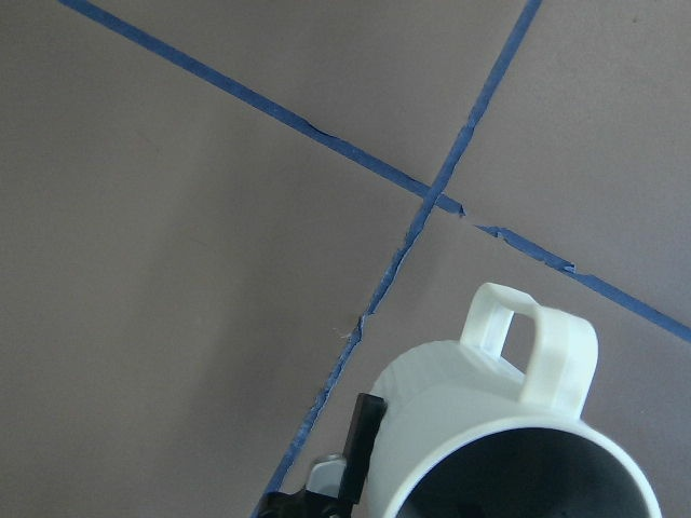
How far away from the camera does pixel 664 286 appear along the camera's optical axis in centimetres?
39.3

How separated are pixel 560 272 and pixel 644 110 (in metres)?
0.14

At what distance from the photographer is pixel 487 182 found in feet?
1.25

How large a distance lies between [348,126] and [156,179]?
0.488ft

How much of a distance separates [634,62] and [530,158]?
0.344 feet

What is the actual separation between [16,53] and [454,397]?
0.39 metres

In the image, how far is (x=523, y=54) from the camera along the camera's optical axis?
0.37 meters

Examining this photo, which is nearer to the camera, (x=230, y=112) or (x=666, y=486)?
(x=230, y=112)

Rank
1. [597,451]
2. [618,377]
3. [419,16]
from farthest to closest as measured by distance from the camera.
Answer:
[618,377], [419,16], [597,451]

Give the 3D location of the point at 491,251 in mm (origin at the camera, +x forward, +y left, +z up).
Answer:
(387, -112, 8)

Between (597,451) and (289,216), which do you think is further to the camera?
(289,216)

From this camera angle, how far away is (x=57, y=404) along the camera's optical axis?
0.39 m

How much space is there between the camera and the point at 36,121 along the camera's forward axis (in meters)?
0.37

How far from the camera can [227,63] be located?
0.37 metres

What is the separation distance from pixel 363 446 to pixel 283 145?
0.24m

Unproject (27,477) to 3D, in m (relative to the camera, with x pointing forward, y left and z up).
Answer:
(0.394, 0.251, -0.170)

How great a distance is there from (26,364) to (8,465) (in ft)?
0.28

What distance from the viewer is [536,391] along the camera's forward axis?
18.0 centimetres

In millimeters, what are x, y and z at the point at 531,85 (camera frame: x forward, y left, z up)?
(376, -139, 132)

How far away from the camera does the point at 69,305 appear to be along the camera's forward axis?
0.38 m

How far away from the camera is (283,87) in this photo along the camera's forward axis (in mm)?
371

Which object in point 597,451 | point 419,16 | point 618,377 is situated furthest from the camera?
point 618,377

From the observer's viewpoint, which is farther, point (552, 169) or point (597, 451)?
point (552, 169)
